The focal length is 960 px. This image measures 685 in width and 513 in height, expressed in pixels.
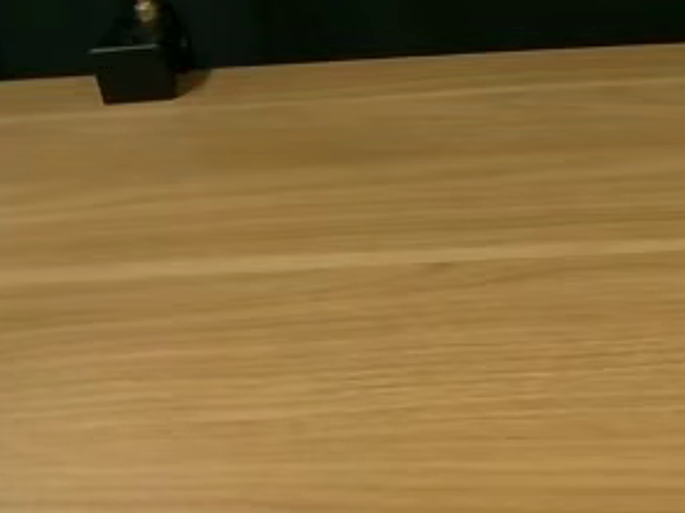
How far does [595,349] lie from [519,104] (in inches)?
8.75

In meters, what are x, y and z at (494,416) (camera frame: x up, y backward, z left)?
(-0.056, -0.328, -0.053)

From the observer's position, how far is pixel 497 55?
1.959 ft

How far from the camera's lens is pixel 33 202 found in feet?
1.683

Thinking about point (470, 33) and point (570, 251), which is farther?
point (470, 33)

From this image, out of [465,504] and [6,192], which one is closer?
[465,504]

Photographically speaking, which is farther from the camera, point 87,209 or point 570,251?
point 87,209

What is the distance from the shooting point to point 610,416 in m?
0.318

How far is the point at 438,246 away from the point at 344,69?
21.8 cm

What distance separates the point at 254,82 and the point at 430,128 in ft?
0.453

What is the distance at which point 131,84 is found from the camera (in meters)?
0.602

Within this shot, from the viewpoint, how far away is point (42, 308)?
0.427 metres

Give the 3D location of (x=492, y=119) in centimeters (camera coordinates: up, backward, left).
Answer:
(7.5, -52.3, -8.3)

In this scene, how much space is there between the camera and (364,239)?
17.25 inches

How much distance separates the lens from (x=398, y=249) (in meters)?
0.426

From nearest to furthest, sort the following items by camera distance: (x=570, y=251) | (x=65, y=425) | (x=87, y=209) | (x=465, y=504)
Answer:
(x=465, y=504) < (x=65, y=425) < (x=570, y=251) < (x=87, y=209)

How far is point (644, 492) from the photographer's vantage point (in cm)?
28.7

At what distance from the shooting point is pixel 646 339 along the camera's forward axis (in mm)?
349

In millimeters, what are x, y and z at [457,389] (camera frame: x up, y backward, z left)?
(-48, -342, -42)

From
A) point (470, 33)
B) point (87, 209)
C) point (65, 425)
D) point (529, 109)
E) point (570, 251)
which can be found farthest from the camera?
point (470, 33)

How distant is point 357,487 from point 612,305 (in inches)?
5.17

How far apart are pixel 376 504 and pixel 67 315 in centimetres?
18.0

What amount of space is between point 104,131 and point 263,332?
0.237m
